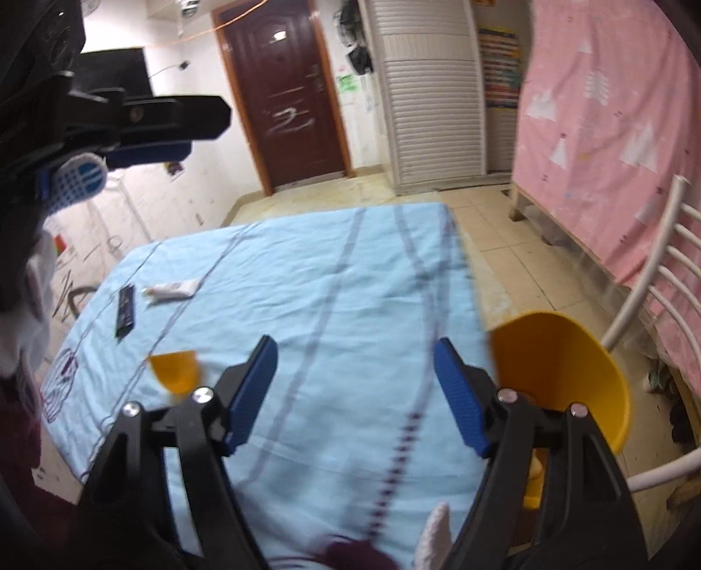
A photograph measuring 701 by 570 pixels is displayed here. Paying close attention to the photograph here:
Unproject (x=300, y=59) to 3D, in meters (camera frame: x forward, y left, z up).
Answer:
(1.732, 0.474, 1.865)

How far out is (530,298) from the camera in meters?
1.054

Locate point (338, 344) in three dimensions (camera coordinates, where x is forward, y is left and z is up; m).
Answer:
(0.184, 0.012, -0.047)

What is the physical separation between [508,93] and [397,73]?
35.10 inches

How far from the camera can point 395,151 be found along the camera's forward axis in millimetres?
1757

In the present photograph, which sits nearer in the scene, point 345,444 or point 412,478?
point 412,478

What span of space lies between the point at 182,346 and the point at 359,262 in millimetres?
183

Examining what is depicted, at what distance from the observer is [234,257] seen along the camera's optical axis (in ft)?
0.983

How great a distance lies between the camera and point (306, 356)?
180 mm

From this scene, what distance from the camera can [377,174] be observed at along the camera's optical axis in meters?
2.402

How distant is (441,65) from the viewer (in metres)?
1.337

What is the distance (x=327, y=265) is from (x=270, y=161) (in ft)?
8.123

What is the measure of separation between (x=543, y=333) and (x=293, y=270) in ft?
1.070

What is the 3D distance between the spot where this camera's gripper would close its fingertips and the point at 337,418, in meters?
0.050

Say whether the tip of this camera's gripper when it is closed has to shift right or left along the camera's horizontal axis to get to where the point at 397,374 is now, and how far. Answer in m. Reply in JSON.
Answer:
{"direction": "right", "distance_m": 0.025}

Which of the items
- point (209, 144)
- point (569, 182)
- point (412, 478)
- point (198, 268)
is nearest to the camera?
point (412, 478)

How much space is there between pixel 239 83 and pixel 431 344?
2632 mm

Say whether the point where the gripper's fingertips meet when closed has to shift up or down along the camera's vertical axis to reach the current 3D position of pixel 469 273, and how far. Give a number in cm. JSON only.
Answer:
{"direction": "up", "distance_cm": 3.9}

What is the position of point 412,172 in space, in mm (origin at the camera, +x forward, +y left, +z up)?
(1865, -418, 770)

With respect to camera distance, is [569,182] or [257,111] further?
[257,111]

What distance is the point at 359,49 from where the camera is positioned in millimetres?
1298

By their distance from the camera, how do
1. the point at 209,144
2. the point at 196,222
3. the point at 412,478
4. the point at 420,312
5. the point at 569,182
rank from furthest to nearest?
the point at 209,144 > the point at 196,222 > the point at 569,182 > the point at 420,312 > the point at 412,478

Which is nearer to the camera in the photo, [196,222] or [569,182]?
[569,182]

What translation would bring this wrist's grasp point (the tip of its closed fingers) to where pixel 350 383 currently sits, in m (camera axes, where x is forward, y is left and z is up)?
(0.030, 0.004, -0.030)

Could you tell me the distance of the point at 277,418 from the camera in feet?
0.480

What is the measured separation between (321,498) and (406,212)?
0.280 meters

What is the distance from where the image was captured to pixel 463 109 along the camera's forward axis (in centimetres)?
154.3
